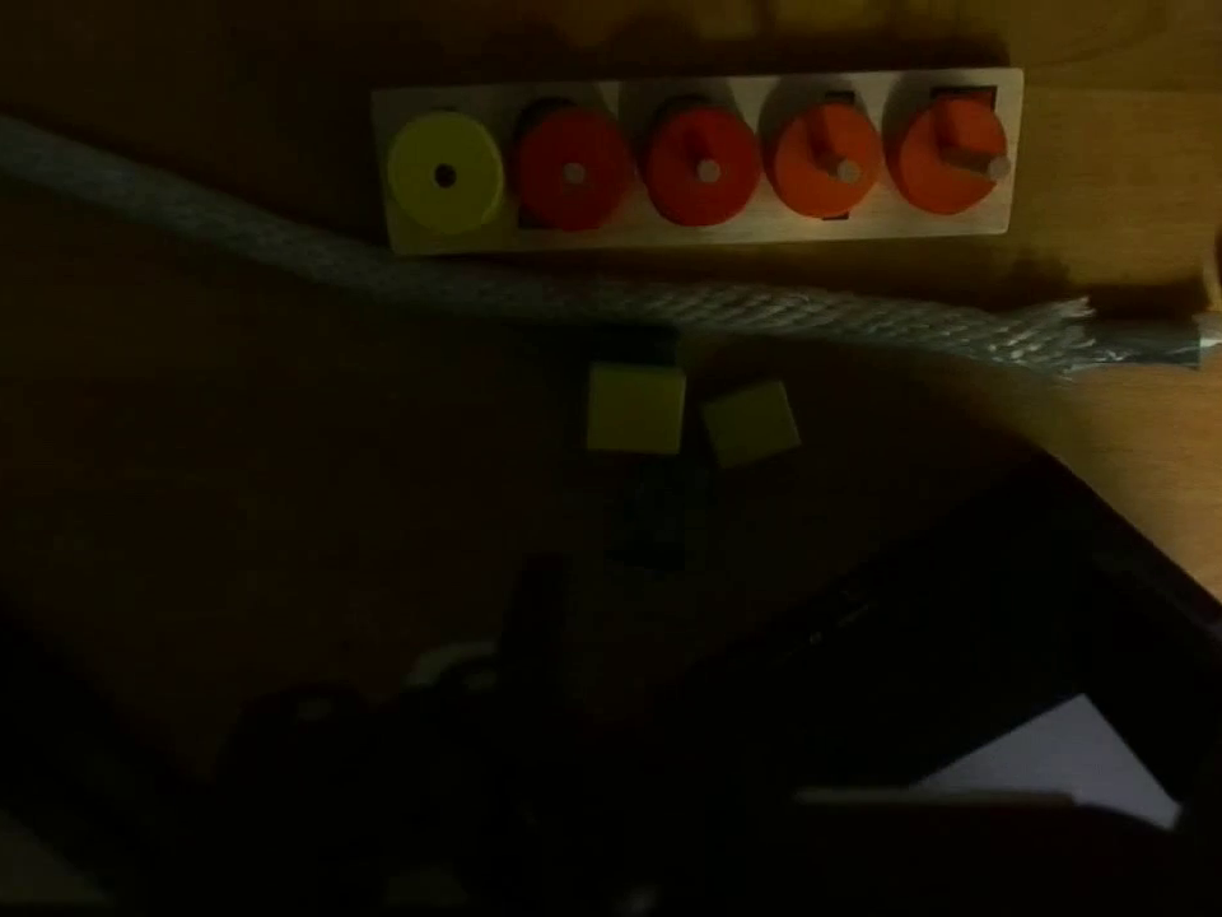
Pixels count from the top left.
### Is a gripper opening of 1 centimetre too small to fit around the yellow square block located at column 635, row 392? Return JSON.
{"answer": true}

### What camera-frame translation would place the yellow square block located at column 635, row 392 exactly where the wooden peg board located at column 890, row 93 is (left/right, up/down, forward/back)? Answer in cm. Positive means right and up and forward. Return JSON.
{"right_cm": 8.4, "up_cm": 9.7, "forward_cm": -1.4}

